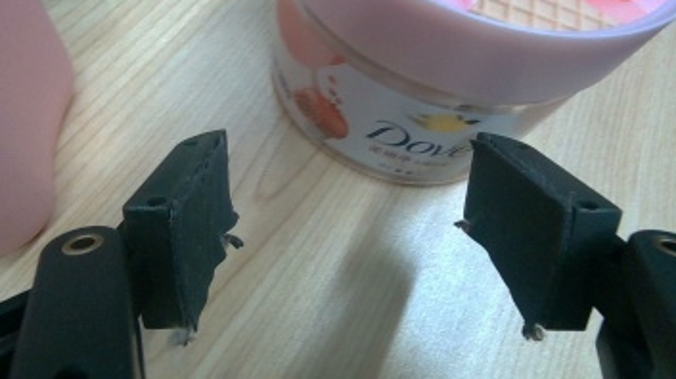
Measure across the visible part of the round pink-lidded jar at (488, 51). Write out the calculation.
Physical span ≈ 8.3 cm
Opposite edges: (276, 51), (634, 51)
Apparent span = 634 − 276 = 358 px
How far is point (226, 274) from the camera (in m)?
0.113
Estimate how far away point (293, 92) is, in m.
0.123
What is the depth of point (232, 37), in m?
0.150
